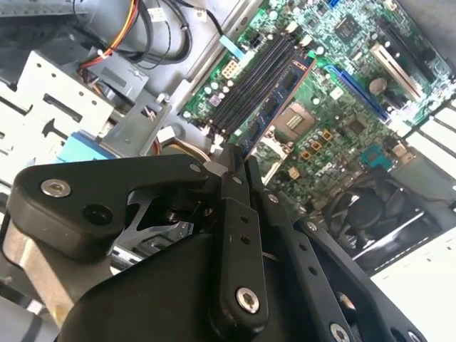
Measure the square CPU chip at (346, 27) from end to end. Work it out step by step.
Real span ≈ 2.2 cm
Edges: (341, 22), (355, 36)
Span in pixels = sqrt((355 - 341)^2 + (36 - 22)^2) = 20 px
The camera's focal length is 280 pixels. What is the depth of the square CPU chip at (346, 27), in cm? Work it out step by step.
Depth = focal length * real span / span in pixels = 280 * 2.2 / 20 = 30.8 cm
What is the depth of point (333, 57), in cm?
31.7
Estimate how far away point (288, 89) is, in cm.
13.8
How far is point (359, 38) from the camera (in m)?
0.307
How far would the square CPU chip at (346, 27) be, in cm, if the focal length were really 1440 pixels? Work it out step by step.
Depth = focal length * real span / span in pixels = 1440 * 2.2 / 20 = 158.4 cm
